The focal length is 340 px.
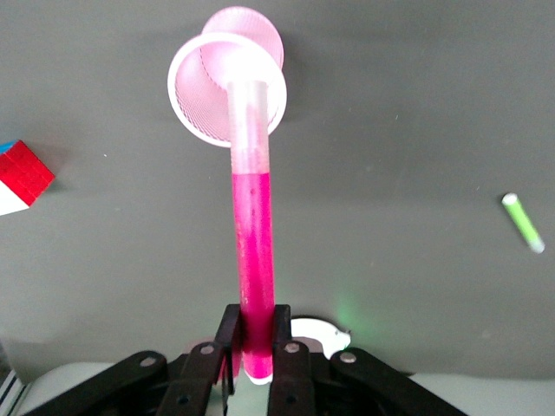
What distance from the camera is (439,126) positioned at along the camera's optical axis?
37.3cm

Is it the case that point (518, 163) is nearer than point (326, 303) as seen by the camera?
Yes

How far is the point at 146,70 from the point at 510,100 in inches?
14.87

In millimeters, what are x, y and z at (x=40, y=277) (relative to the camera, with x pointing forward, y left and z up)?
(587, 423, -116)

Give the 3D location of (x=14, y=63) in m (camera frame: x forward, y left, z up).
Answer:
(0.337, 0.268, 0.149)

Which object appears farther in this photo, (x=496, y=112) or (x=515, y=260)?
(x=515, y=260)

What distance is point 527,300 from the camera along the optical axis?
0.595 m

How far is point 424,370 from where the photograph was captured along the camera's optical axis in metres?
0.802

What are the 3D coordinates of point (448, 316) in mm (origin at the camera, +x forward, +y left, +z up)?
(639, -323, -201)

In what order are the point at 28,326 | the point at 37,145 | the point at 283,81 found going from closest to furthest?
the point at 283,81
the point at 37,145
the point at 28,326

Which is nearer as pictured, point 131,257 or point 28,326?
point 131,257

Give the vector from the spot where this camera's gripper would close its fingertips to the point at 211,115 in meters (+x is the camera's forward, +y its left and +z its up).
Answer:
(0.134, 0.051, 0.148)

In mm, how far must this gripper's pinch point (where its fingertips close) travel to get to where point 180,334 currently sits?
619

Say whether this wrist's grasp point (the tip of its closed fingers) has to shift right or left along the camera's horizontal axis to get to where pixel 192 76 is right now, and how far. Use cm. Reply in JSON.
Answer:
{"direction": "left", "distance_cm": 6.6}

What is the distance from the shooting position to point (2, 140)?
0.397 meters

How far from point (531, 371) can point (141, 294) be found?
0.898 m

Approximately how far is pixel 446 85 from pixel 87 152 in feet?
1.359

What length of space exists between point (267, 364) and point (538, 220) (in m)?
0.488

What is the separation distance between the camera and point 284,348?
0.118 meters

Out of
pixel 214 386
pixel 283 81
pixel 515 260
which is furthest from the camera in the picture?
pixel 515 260

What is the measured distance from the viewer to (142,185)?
43.9 centimetres

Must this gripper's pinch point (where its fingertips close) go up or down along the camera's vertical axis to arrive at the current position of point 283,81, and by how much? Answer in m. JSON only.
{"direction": "up", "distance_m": 0.157}

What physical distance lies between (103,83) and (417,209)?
40.7 centimetres

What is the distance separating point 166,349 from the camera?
764 millimetres

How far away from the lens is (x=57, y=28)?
0.313 metres

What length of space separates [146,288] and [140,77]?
0.388 meters

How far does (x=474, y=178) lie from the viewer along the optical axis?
41.9 centimetres
